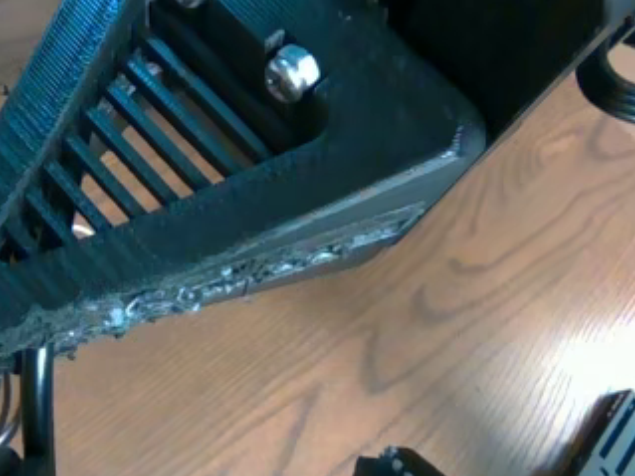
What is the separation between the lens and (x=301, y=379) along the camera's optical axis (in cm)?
54.1

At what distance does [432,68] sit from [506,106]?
0.010m

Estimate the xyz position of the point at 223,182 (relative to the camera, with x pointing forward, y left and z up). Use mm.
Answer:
(82, 12, 7)

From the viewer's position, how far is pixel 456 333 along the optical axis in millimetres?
641

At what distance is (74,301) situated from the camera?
0.079 metres

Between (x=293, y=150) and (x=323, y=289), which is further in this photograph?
(x=323, y=289)

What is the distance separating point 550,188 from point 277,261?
0.762m

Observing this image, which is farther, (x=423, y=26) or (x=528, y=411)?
(x=528, y=411)

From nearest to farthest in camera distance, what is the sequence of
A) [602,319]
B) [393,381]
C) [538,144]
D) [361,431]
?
[361,431], [393,381], [602,319], [538,144]

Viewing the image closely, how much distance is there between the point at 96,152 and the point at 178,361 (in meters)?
0.424

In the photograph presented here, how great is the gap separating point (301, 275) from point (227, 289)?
0.016 meters

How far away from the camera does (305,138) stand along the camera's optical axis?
0.089 meters

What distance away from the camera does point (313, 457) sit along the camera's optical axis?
0.515 metres

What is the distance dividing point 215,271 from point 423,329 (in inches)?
21.94

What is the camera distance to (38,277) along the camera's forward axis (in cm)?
7.9

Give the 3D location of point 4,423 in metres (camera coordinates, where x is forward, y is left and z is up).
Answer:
(0.415, 0.215, -0.129)

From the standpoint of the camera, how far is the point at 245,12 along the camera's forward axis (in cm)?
8.7

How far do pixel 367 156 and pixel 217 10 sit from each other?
0.097 ft

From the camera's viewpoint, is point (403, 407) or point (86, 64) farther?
point (403, 407)

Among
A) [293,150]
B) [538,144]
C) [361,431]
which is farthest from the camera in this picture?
[538,144]

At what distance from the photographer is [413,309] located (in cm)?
62.9

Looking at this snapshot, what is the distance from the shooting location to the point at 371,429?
55.0cm

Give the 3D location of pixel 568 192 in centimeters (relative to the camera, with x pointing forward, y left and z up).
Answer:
(81.6, -28.7, 5.3)
